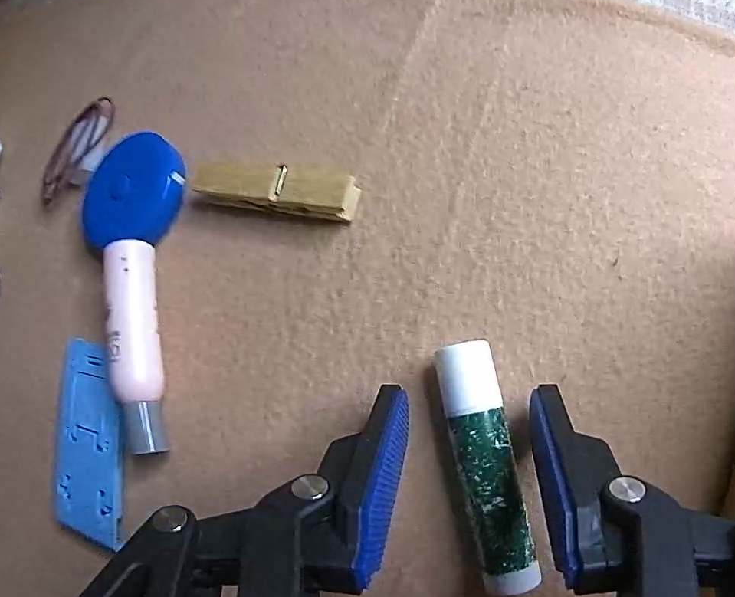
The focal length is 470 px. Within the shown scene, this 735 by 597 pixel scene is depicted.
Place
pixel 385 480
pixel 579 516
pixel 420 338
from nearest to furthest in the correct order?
1. pixel 579 516
2. pixel 385 480
3. pixel 420 338

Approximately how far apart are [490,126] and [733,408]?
0.122 m

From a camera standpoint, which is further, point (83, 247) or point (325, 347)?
point (83, 247)

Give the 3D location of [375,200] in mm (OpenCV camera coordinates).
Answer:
(2, -32, 151)

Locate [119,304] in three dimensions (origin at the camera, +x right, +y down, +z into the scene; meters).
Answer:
(-0.086, 0.003, 0.147)

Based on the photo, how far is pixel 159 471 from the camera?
152 mm

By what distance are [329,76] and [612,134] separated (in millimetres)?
107

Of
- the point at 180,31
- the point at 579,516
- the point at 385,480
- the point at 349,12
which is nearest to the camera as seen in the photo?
the point at 579,516

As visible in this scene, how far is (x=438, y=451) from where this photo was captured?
0.428 feet

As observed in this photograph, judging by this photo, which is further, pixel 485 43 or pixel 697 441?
pixel 485 43

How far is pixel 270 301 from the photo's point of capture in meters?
0.153

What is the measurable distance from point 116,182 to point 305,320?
0.099 m

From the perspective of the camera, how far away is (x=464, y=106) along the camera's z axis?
0.496 feet

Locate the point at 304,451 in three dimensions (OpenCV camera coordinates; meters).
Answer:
(-0.021, 0.047, 0.140)

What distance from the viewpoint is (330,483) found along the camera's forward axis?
84mm

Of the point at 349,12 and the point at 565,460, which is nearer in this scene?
the point at 565,460

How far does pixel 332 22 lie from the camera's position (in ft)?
0.575

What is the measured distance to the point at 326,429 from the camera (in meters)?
0.140

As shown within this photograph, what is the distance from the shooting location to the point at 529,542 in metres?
0.109

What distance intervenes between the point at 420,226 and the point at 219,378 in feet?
0.272

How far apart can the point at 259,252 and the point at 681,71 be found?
6.66 inches

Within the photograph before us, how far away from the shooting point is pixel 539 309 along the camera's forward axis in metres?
0.131

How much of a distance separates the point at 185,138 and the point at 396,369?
128mm
